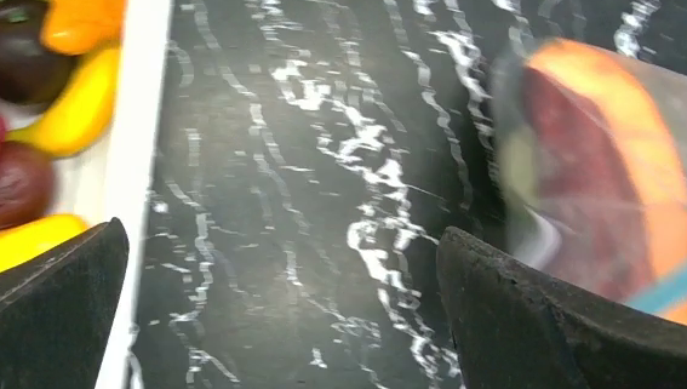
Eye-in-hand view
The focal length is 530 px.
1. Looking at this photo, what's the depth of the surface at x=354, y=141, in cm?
41.3
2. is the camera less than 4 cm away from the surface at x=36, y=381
no
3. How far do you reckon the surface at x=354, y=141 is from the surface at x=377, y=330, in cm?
15.0
